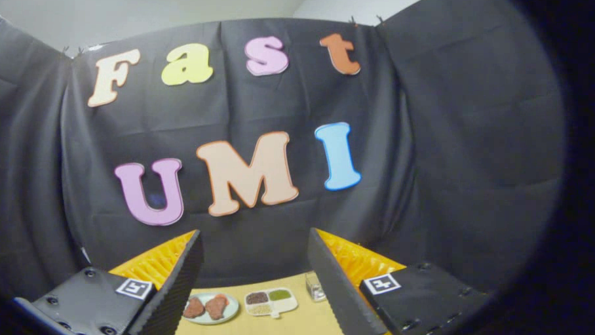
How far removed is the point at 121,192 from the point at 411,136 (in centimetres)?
127.5

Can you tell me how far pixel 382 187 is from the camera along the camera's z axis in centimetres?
86.5

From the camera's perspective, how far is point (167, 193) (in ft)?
2.19

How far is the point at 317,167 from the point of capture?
80.4cm

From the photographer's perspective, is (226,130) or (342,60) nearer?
(226,130)

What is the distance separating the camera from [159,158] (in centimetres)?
64.7

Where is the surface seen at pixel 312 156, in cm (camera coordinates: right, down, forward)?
(5.8, -4.6, 79.5)

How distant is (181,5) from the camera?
47.60 inches

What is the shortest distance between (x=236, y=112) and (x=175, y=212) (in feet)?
1.56

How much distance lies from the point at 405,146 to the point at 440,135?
7.24 inches

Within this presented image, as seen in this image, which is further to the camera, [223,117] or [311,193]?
[311,193]

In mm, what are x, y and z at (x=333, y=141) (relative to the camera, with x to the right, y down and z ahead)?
(138, -112, 809)

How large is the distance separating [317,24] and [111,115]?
3.344ft

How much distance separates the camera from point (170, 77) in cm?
63.4

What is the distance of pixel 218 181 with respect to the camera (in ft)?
2.31

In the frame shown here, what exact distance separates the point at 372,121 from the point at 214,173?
2.205 ft

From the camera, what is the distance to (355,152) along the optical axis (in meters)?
0.84

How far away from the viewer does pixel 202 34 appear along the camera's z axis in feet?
2.15

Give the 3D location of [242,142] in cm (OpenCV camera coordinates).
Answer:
(-19.0, -9.8, 71.8)

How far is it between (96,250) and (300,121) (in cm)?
107.1

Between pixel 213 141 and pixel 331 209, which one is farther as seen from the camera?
pixel 331 209
